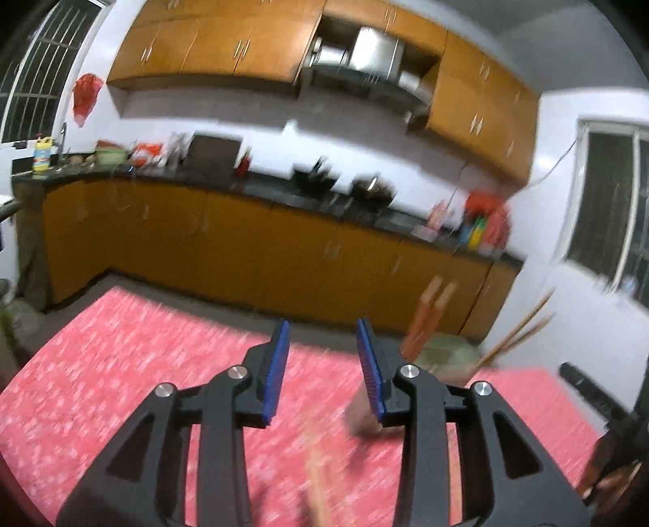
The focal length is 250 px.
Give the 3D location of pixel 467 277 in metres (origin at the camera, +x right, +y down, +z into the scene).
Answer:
(1.006, 0.091, 1.543)

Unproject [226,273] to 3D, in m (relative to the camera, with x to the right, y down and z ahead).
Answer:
(-0.577, 0.053, 1.406)

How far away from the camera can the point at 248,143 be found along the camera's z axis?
65.41 inches

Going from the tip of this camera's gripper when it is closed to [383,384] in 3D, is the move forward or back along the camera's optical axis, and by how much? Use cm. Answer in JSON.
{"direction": "back", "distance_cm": 5.4}

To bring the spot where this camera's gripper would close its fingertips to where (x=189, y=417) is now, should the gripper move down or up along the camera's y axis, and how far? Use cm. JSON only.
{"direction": "down", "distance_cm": 1.7}

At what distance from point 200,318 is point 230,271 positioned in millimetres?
340

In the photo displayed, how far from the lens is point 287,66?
117.4cm

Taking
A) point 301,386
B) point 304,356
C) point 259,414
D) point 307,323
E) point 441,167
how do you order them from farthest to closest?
point 441,167, point 307,323, point 304,356, point 301,386, point 259,414

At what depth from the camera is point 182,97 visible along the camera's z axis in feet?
4.777

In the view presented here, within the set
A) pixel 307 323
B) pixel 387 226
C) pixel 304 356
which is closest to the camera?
pixel 304 356

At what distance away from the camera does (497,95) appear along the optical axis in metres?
1.264

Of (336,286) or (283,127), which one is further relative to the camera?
(283,127)

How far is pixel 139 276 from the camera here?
4.474 ft

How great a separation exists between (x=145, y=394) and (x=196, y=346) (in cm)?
12.8

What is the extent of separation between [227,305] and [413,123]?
188.7 cm

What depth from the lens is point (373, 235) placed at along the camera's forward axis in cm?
139.3

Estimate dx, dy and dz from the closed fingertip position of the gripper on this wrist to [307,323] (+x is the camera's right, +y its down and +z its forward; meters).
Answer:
(-0.108, 0.357, 1.492)

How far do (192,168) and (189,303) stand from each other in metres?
1.001

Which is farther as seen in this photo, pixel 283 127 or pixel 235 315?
pixel 283 127

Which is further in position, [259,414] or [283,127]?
[283,127]

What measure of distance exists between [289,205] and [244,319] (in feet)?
2.462

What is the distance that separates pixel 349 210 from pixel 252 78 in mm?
1092

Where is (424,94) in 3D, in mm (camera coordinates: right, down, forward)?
(755, -1280, 1441)

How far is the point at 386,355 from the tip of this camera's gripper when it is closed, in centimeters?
4.6

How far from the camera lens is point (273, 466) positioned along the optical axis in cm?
21.1

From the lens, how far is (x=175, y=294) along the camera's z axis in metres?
1.462

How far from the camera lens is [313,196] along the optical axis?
1516mm
